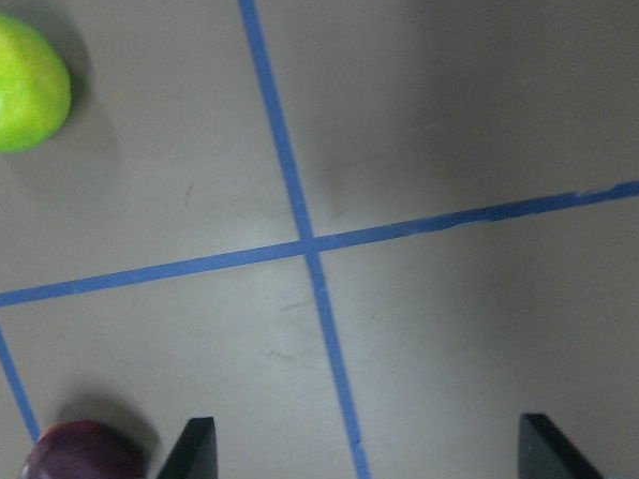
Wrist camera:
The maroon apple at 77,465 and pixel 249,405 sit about 0.116 meters from each other.
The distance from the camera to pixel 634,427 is 0.346 meters.
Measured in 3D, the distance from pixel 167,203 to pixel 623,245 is 0.297 meters.
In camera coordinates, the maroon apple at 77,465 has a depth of 0.324 meters.
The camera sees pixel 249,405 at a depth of 0.361 meters.
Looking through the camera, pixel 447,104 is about 0.305 meters away.
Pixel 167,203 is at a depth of 0.330 meters.
